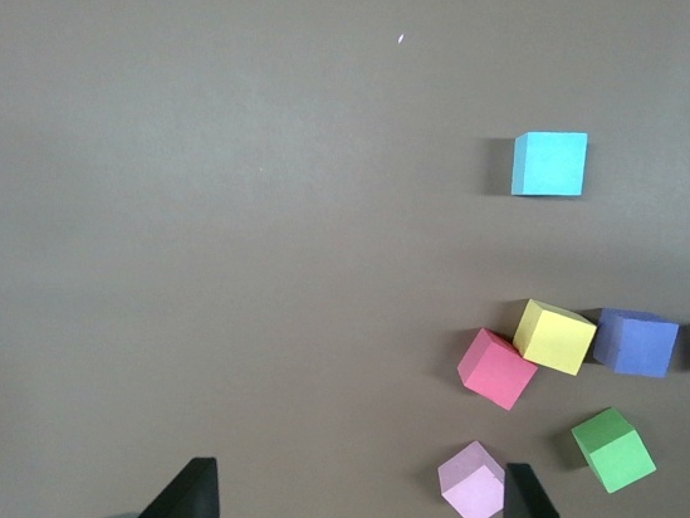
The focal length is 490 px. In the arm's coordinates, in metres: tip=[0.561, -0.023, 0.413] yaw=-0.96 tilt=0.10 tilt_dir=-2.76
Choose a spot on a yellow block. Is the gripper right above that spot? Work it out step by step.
Yellow block: at (554, 336)
Going straight down, the gripper lands at: (391, 290)
Gap right in the image ≈ 0.177 m
Gap up in the image ≈ -0.043 m
Image right, in the arm's axes = (cos(yaw), sin(yaw)) = (cos(-0.96), sin(-0.96)) = (0.574, -0.819)
Image up, in the arm's axes = (-sin(yaw), cos(yaw)) = (0.819, 0.574)
Move = gap right × image right + gap up × image up = 0.177 × (0.574, -0.819) + (-0.043) × (0.819, 0.574) = (0.066, -0.170) m
New position = tip + move = (0.561, -0.023) + (0.066, -0.170) = (0.627, -0.193) m
Length of the move = √(0.066² + (-0.170)²) = 0.182 m
Lined up (within 0.02 m)? 0.182 ≥ 0.02, so no
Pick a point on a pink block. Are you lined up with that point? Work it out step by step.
Pink block: at (493, 370)
Going straight down, the gripper lands at: (391, 290)
Gap right in the image ≈ 0.112 m
Gap up in the image ≈ -0.081 m
Image right, in the arm's axes = (cos(yaw), sin(yaw)) = (cos(-0.96), sin(-0.96)) = (0.574, -0.819)
Image up, in the arm's axes = (-sin(yaw), cos(yaw)) = (0.819, 0.574)
Move = gap right × image right + gap up × image up = 0.112 × (0.574, -0.819) + (-0.081) × (0.819, 0.574) = (-0.002, -0.138) m
New position = tip + move = (0.561, -0.023) + (-0.002, -0.138) = (0.559, -0.161) m
Length of the move = √((-0.002)² + (-0.138)²) = 0.138 m
Lined up (within 0.02 m)? 0.138 ≥ 0.02, so no
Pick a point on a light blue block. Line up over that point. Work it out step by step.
Light blue block: at (548, 159)
Going straight down, the gripper lands at: (391, 290)
Gap right in the image ≈ 0.161 m
Gap up in the image ≈ 0.141 m
Image right, in the arm's axes = (cos(yaw), sin(yaw)) = (cos(-0.96), sin(-0.96)) = (0.574, -0.819)
Image up, in the arm's axes = (-sin(yaw), cos(yaw)) = (0.819, 0.574)
Move = gap right × image right + gap up × image up = 0.161 × (0.574, -0.819) + 0.141 × (0.819, 0.574) = (0.208, -0.051) m
New position = tip + move = (0.561, -0.023) + (0.208, -0.051) = (0.769, -0.074) m
Length of the move = √(0.208² + (-0.051)²) = 0.214 m
Lined up before moving (within 0.02 m)? 0.214 ≥ 0.02, so no
